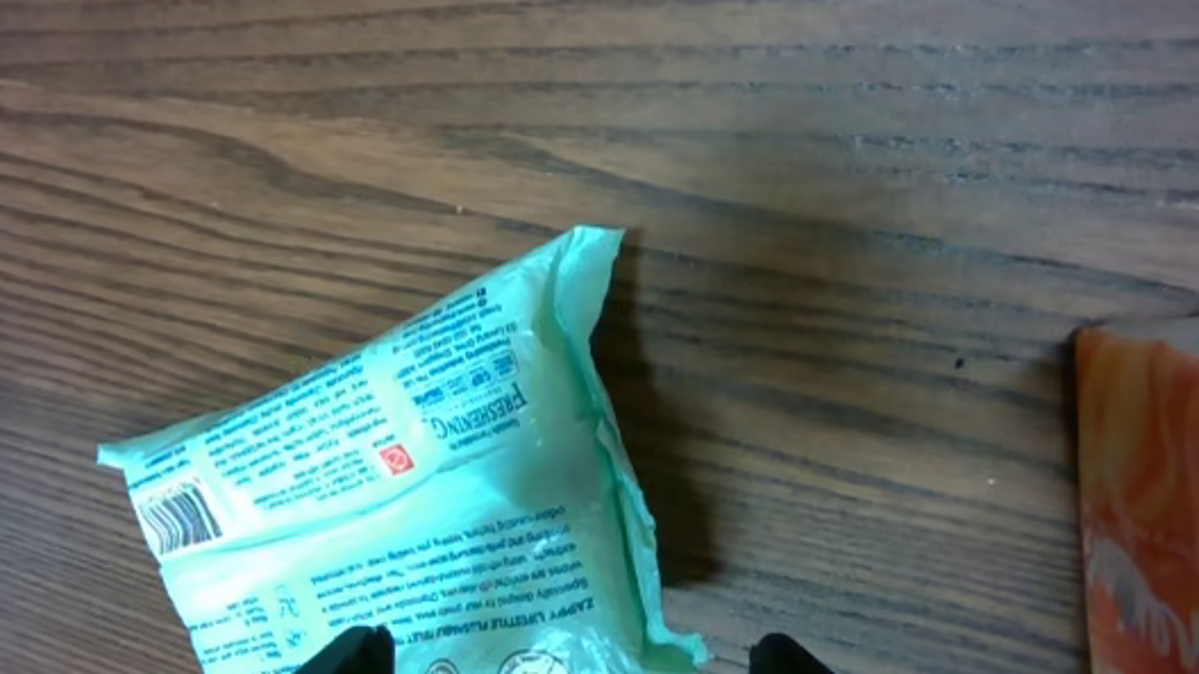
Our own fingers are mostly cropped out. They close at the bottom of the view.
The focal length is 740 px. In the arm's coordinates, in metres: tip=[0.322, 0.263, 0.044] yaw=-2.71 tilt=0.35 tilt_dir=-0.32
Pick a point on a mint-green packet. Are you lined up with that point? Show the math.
Mint-green packet: pixel (400, 504)
Going straight down, the gripper lands at: (620, 575)
Offset right in the picture: about -0.041 m
Offset up in the picture: about 0.009 m
Picture right, in the arm's axes = (cos(yaw), sin(yaw)) = (cos(-2.71), sin(-2.71)) = (-0.908, -0.418)
Picture up, in the arm's axes = (-sin(yaw), cos(yaw)) = (0.418, -0.908)
Move = offset right * picture right + offset up * picture up = -0.041 * (-0.908, -0.418) + 0.009 * (0.418, -0.908) = (0.041, 0.009) m
Target = tip + move = (0.322, 0.263) + (0.041, 0.009) = (0.363, 0.272) m
Length of the move = sqrt(0.041^2 + 0.009^2) = 0.042 m
Lined up (within 0.02 m)? 0.042 >= 0.02, so no
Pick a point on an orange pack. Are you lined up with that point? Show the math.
Orange pack: pixel (1195, 559)
Going straight down, the gripper lands at: (620, 575)
Offset right in the picture: about 0.069 m
Offset up in the picture: about 0.020 m
Picture right, in the arm's axes = (cos(yaw), sin(yaw)) = (cos(-2.71), sin(-2.71)) = (-0.908, -0.418)
Picture up, in the arm's axes = (-sin(yaw), cos(yaw)) = (0.418, -0.908)
Move = offset right * picture right + offset up * picture up = 0.069 * (-0.908, -0.418) + 0.020 * (0.418, -0.908) = (-0.054, -0.047) m
Target = tip + move = (0.322, 0.263) + (-0.054, -0.047) = (0.268, 0.216) m
Length of the move = sqrt((-0.054)^2 + (-0.047)^2) = 0.072 m
Lined up (within 0.02 m)? 0.072 >= 0.02, so no
